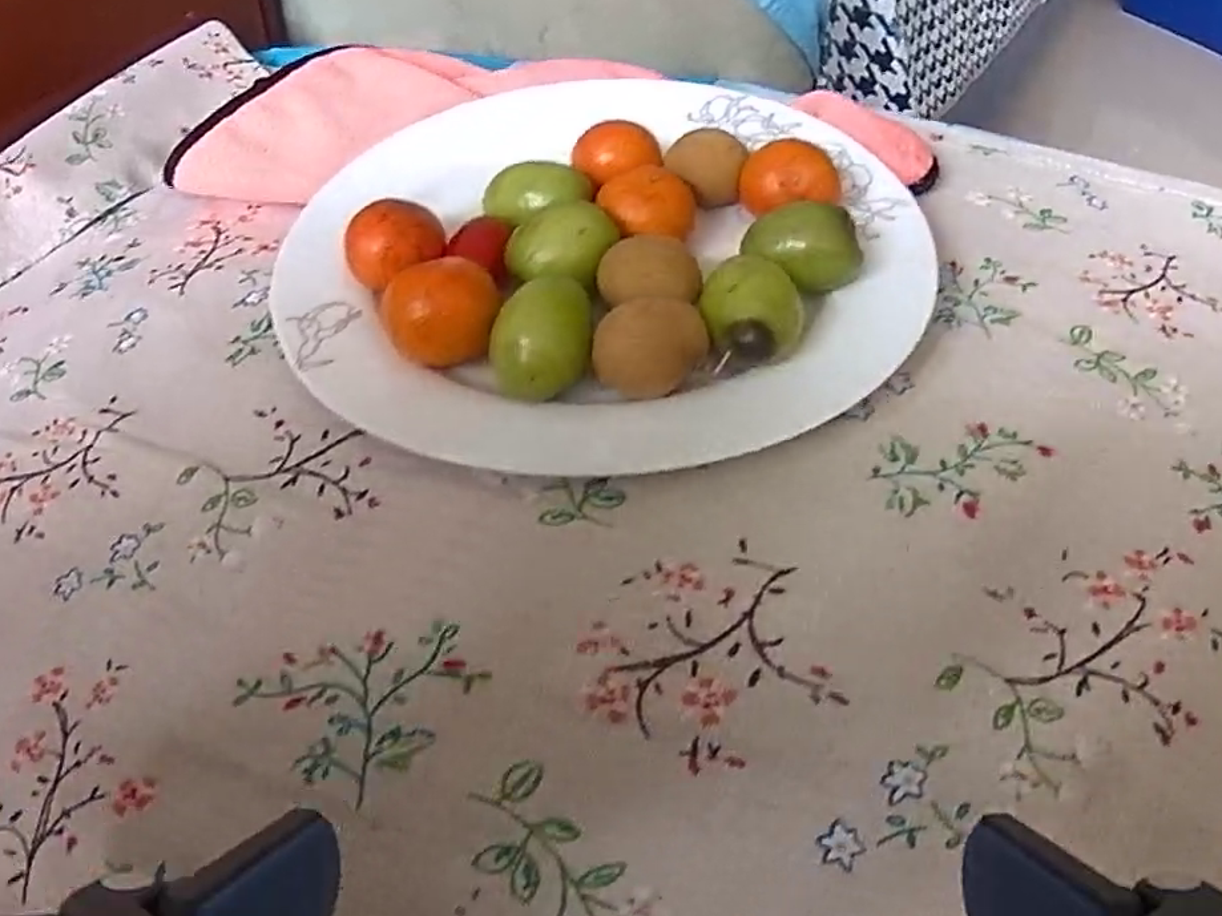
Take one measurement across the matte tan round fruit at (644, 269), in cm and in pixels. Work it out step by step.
Actual span: about 2.7 cm
Edges: (599, 272), (698, 266)
Span in the image = sqrt((698 - 599)^2 + (272 - 266)^2) = 99 px
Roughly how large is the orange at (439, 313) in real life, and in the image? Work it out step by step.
Actual span: about 3.1 cm
Edges: (386, 330), (498, 296)
Span in the image = sqrt((498 - 386)^2 + (330 - 296)^2) = 117 px
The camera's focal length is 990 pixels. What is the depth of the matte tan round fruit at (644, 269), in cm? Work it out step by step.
Depth = focal length * actual span / span in the image = 990 * 2.7 / 99 = 27.0 cm
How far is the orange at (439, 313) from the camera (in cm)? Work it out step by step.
Depth = focal length * actual span / span in the image = 990 * 3.1 / 117 = 26.2 cm
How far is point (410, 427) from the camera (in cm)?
24.2
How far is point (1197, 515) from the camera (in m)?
0.24
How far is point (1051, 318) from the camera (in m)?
0.29
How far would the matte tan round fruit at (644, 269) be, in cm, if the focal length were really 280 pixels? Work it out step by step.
Depth = focal length * actual span / span in the image = 280 * 2.7 / 99 = 7.6 cm
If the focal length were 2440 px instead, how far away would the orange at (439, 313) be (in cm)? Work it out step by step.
Depth = focal length * actual span / span in the image = 2440 * 3.1 / 117 = 64.6 cm
